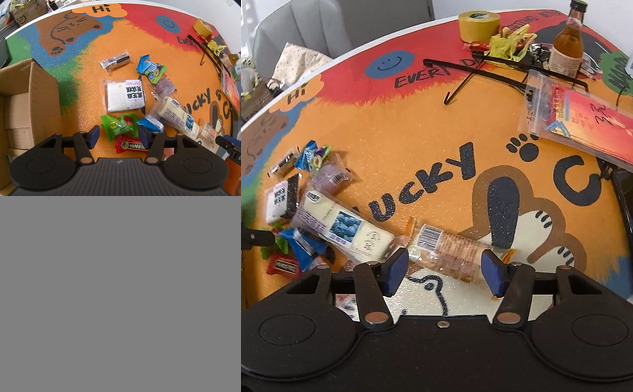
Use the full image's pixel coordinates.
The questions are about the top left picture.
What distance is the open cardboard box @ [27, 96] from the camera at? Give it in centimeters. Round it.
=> About 17 cm
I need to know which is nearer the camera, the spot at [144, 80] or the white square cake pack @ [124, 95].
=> The white square cake pack @ [124, 95]
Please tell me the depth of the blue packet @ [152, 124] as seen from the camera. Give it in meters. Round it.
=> About 0.18 m
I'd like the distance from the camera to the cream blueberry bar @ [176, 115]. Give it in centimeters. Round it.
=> About 18 cm
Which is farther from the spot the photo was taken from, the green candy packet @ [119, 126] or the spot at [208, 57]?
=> The spot at [208, 57]
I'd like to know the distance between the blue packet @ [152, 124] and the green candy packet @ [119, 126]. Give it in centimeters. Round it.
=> About 6 cm
